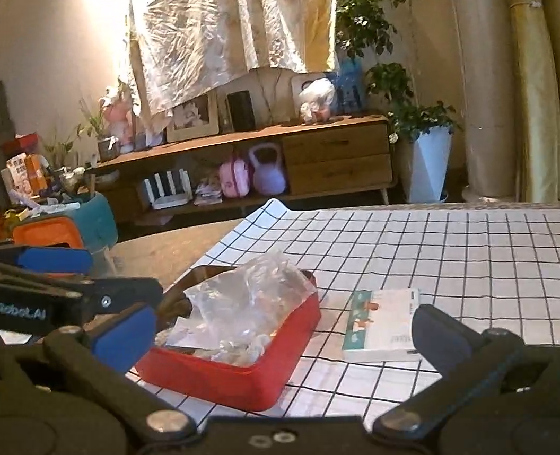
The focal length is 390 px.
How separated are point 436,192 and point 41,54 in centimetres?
262.2

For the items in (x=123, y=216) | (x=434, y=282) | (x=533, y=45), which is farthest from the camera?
(x=123, y=216)

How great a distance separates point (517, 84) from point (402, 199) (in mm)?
838

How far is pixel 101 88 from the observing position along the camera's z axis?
7.112 ft

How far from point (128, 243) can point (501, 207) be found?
2.665 ft

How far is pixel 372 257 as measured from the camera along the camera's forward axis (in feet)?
2.037

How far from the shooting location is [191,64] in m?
1.963

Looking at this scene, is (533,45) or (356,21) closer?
(533,45)

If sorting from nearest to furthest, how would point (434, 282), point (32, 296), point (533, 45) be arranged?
point (32, 296), point (434, 282), point (533, 45)

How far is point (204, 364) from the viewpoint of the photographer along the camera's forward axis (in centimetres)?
36.5

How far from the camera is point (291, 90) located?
6.814 ft

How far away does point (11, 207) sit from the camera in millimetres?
2286

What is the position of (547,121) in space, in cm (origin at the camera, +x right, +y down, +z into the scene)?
(114.1, -44.4, 136.3)

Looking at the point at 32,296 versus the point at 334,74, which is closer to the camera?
the point at 32,296

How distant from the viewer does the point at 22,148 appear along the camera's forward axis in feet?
7.571

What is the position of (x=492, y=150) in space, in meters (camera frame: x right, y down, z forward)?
(1.003, -0.356, 1.649)

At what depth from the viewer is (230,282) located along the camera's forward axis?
42.4cm

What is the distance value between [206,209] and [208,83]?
0.676 metres

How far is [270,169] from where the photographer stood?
1.938m

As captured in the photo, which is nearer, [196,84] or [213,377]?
[213,377]

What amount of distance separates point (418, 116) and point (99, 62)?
1864 millimetres

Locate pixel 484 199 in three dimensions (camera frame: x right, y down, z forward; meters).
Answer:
(1.004, -0.132, 1.760)

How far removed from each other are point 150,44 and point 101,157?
72.8 centimetres
